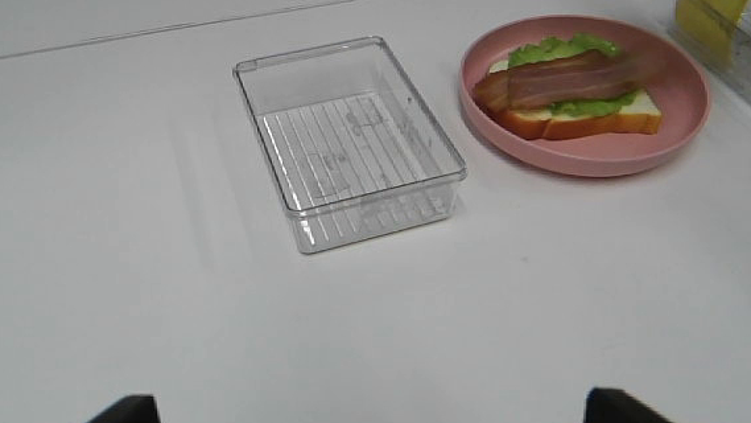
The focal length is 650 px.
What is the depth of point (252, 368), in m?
0.412
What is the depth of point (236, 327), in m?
0.432
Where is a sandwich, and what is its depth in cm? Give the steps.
Pixel: (558, 89)
Opposite edges: (472, 92), (648, 81)
Size in the image = √((648 - 472)² + (92 - 81)²) = 176 px
Actual size ≈ 14.8 cm
Depth = focal length × actual size / size in the image = 650 × 14.8 / 176 = 54.7 cm
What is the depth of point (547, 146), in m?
0.545
